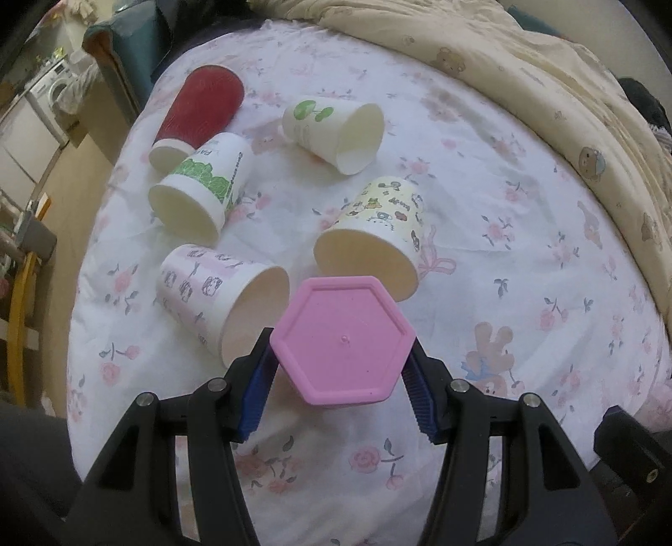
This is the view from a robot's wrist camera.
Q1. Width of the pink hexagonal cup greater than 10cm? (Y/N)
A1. N

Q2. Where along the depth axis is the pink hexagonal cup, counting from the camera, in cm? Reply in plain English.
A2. The estimated depth of the pink hexagonal cup from the camera is 8.6cm.

